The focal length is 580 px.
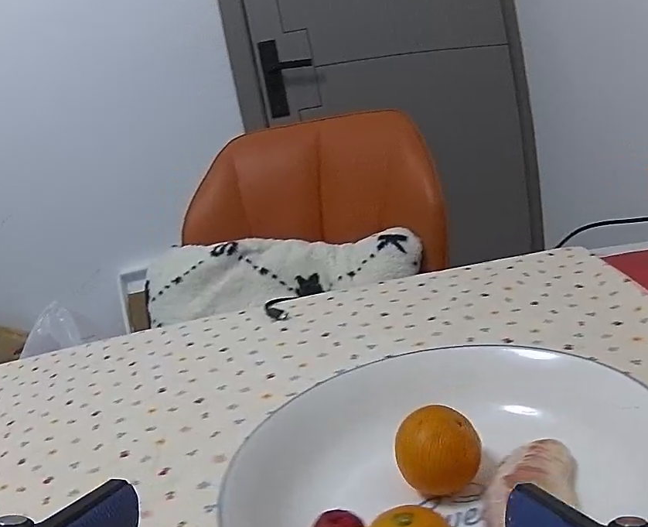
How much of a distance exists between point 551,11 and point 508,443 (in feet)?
4.920

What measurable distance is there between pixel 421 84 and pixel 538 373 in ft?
5.099

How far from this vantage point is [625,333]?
0.379 m

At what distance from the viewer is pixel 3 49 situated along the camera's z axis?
1574 mm

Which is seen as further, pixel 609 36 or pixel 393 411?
pixel 609 36

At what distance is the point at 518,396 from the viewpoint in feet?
0.961

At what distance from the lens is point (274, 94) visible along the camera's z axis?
1.691m

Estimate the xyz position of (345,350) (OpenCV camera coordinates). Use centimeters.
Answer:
(1.6, 6.7, 44.1)

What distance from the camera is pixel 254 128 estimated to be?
1712 mm

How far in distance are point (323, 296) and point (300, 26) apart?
131.0cm

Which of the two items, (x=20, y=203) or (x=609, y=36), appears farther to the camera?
(x=20, y=203)

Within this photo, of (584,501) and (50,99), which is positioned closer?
(584,501)

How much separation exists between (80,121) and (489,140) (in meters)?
1.280

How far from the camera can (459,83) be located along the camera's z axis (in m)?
1.715

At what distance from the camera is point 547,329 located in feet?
1.358

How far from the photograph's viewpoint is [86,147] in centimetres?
168.8

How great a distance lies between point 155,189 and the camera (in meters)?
1.745

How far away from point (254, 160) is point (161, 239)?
835 mm

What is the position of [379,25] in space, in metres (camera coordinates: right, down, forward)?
(0.166, -0.731, 1.656)

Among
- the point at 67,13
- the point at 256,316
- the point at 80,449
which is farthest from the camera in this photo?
the point at 67,13

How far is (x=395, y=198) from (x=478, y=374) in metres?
0.647

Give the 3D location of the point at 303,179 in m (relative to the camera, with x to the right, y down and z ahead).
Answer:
(-0.036, -0.152, 1.034)

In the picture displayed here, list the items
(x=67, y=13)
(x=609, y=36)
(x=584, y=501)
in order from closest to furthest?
1. (x=584, y=501)
2. (x=609, y=36)
3. (x=67, y=13)
